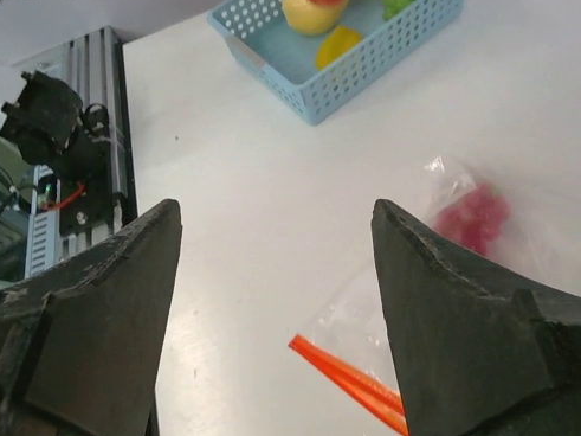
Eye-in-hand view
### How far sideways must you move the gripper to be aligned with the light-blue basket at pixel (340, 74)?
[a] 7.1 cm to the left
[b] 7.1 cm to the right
b

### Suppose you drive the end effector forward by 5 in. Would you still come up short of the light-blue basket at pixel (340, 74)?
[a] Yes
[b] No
a

